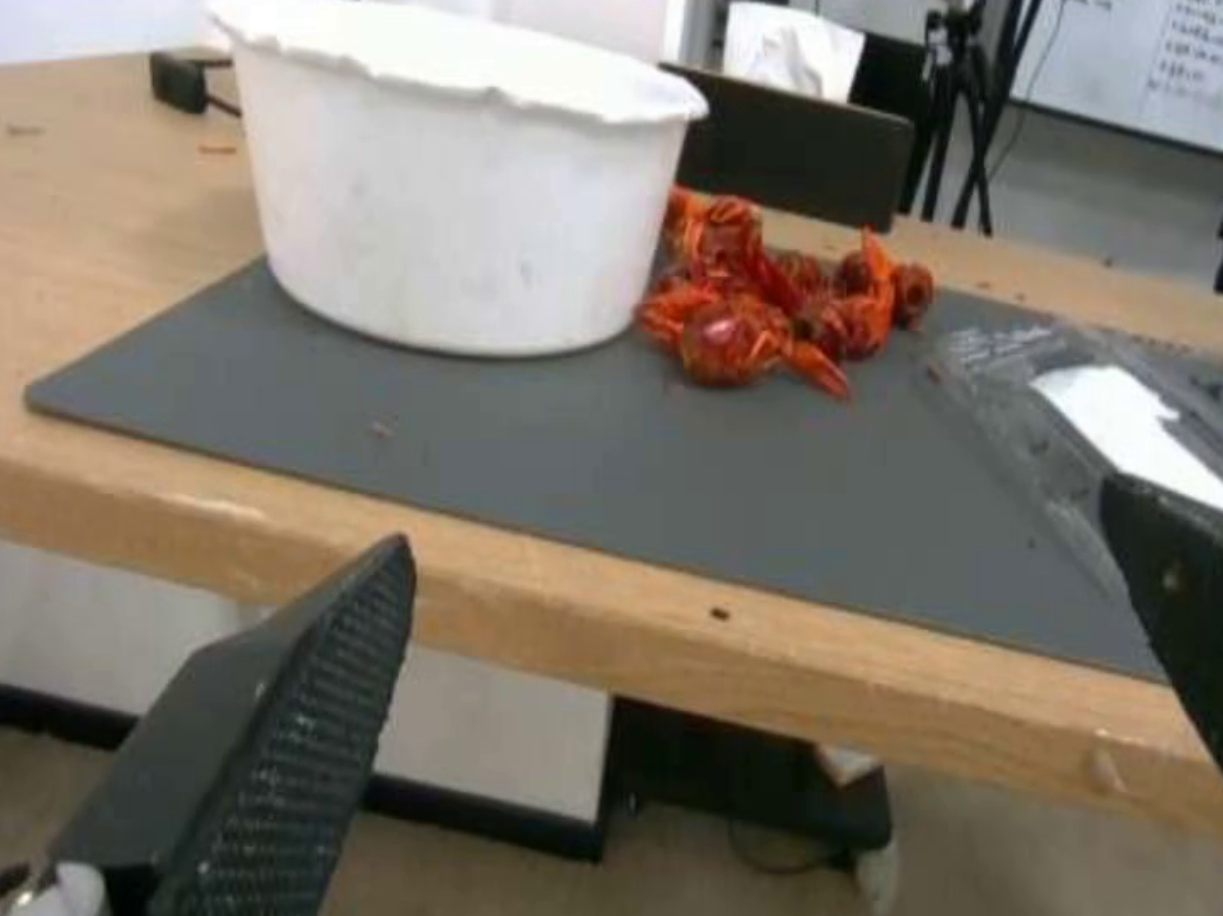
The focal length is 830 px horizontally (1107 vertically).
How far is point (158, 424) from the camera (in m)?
0.279
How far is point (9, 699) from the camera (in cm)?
124.1
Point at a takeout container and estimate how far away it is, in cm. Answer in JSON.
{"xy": [465, 175], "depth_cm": 32.3}
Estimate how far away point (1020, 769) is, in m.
0.248
